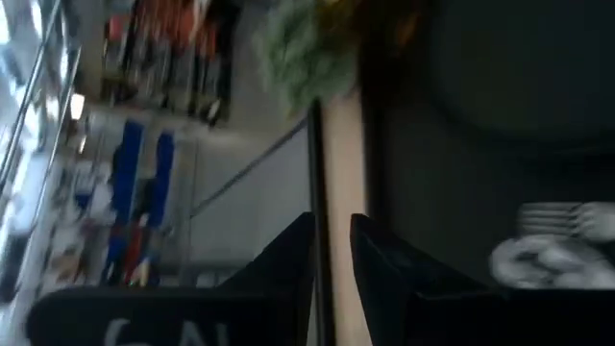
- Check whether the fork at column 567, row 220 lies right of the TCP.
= yep
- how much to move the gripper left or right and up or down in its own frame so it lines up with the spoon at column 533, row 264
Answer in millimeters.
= right: 151, down: 81
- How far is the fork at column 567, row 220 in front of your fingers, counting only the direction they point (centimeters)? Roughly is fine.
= 10
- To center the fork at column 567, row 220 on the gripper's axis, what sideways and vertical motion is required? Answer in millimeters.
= right: 174, down: 50
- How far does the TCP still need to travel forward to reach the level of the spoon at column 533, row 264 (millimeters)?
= 91
